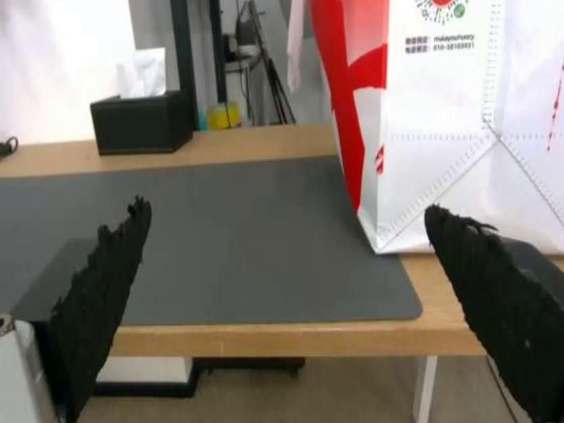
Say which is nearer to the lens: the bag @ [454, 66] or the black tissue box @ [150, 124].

The bag.

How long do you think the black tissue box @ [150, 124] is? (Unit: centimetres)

22.5 cm.

